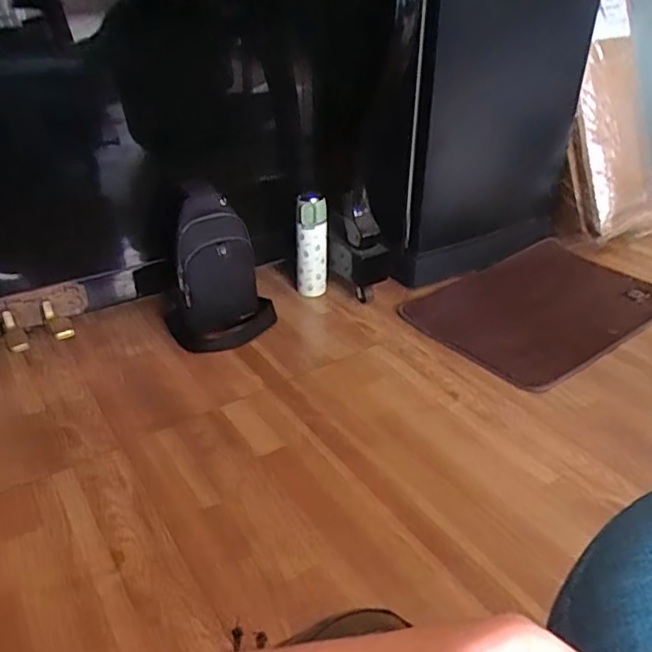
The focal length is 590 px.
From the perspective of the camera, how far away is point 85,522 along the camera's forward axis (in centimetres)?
82.8

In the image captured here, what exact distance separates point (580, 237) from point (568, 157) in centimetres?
19.4

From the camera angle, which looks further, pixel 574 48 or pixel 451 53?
pixel 574 48

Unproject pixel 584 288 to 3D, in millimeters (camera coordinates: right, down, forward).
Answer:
(572, -82, 1303)

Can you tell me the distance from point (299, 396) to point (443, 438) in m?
0.264

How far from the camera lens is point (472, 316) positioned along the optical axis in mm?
1202

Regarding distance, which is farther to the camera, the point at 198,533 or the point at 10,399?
the point at 10,399

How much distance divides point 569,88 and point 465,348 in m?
0.639

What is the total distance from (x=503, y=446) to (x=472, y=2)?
0.761m

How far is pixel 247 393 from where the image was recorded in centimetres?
106.6

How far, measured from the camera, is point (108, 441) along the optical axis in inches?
38.45

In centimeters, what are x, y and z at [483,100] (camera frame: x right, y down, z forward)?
(32.7, -46.7, 122.0)

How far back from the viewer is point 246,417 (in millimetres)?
1015

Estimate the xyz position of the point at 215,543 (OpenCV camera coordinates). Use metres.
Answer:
(-0.150, 0.296, 0.799)

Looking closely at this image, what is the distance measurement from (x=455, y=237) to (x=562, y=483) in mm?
632

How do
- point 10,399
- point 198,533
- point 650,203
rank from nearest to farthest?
1. point 198,533
2. point 10,399
3. point 650,203

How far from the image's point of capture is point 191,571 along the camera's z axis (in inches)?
30.46

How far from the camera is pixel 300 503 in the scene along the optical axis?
2.774ft

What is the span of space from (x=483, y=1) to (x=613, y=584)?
3.341 feet

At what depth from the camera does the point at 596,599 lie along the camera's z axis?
311 millimetres

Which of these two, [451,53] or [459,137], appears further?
[459,137]

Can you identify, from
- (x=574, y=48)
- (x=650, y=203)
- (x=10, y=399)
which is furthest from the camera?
(x=650, y=203)

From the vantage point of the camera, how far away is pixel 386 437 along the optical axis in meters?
0.947
